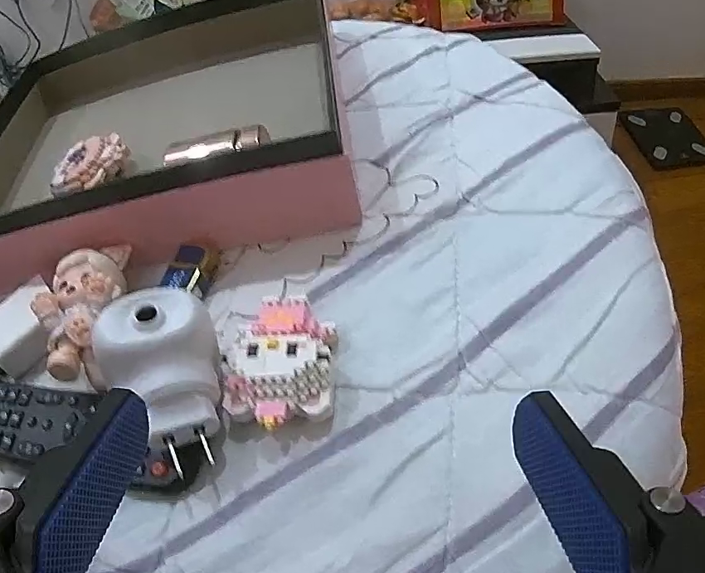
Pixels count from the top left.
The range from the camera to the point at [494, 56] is 34 cm.
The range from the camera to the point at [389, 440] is 19 cm.
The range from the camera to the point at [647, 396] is 18 cm.
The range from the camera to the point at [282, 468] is 19 cm.
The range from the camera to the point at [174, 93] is 38 cm.
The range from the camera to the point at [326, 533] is 17 cm.
